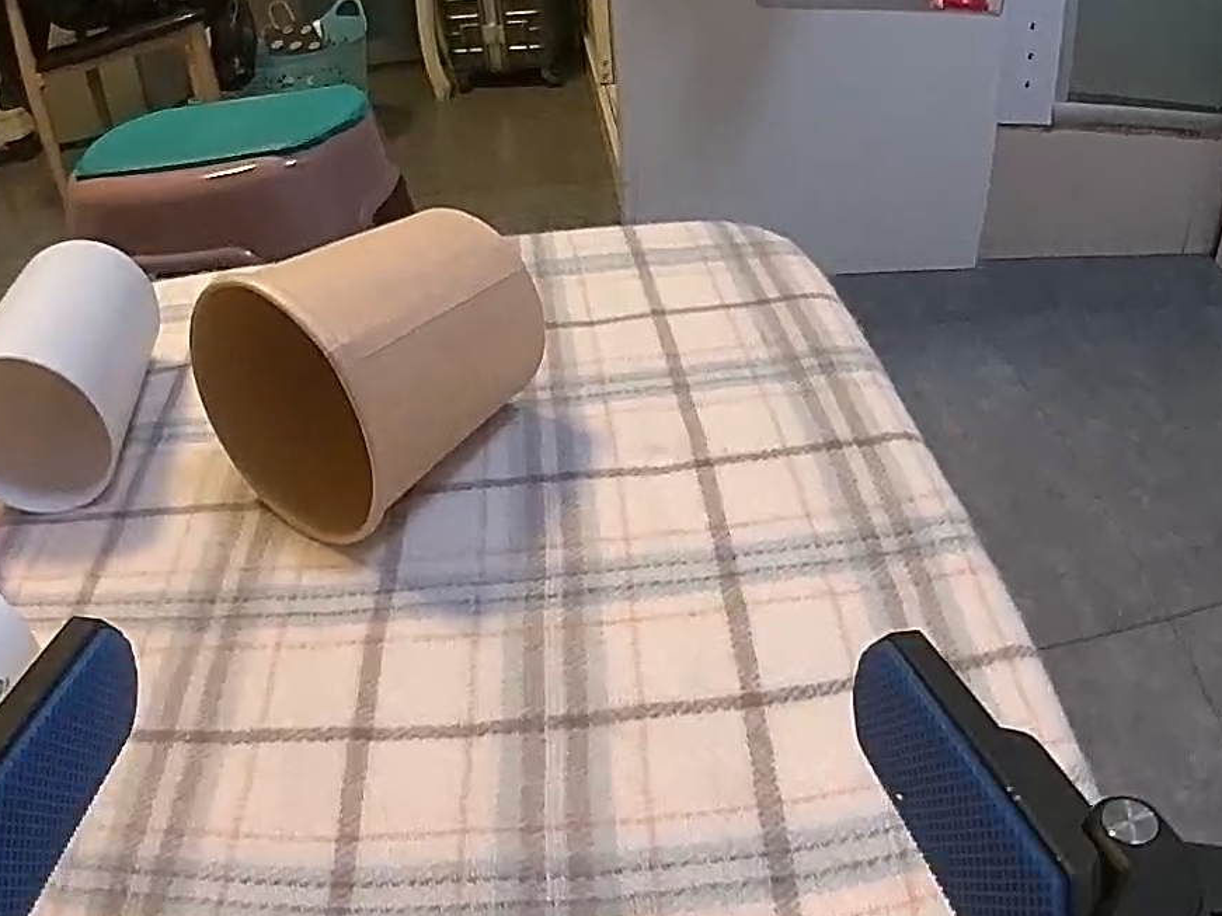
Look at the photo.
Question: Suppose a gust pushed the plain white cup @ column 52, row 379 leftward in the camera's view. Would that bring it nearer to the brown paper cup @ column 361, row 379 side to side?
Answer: no

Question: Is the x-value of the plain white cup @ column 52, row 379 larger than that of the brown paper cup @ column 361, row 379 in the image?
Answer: no

